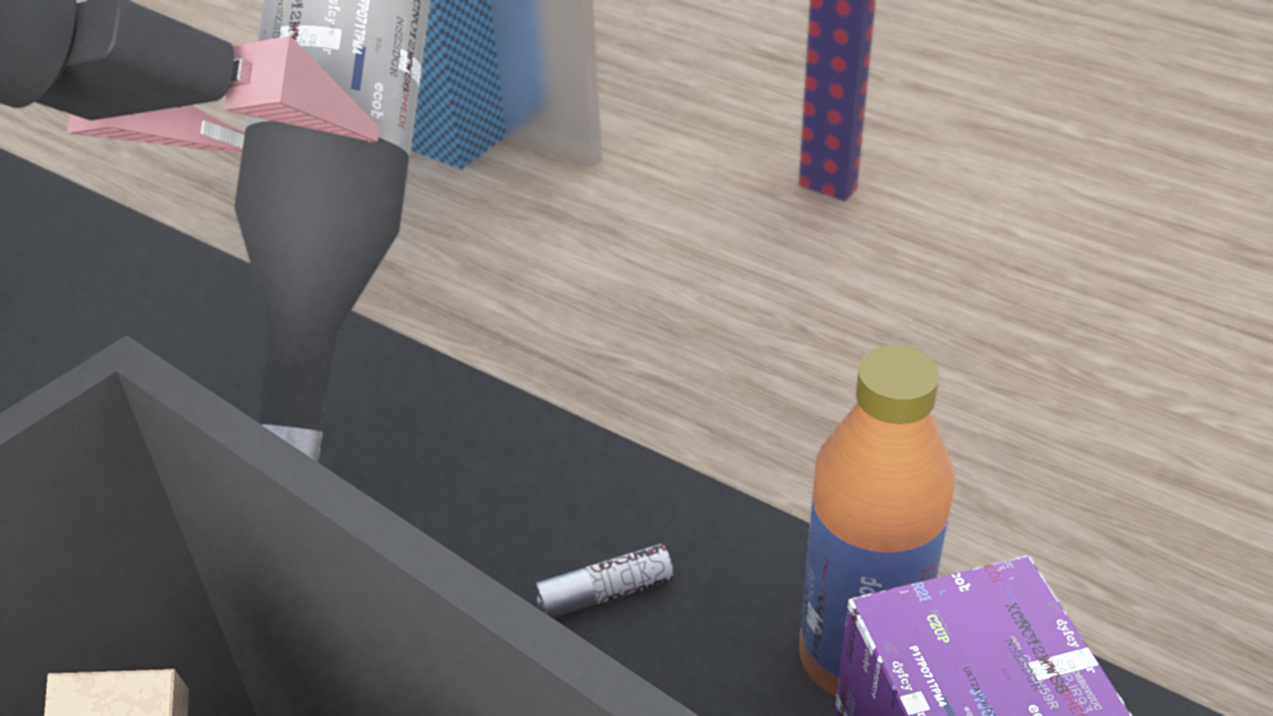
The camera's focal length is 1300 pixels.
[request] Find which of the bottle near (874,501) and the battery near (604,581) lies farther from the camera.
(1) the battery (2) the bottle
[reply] (1)
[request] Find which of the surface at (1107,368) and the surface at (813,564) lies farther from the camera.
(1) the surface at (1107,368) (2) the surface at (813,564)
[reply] (1)
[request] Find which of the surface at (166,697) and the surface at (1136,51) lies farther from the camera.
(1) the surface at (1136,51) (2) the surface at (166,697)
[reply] (1)
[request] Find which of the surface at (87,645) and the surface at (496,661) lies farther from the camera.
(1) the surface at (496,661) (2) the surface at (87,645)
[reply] (2)
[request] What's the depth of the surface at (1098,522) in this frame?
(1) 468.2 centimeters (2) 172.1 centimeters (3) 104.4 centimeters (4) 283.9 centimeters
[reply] (2)
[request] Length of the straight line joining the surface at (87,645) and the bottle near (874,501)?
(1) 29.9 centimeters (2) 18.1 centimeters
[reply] (1)
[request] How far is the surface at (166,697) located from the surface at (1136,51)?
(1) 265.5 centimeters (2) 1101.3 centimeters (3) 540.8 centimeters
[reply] (1)
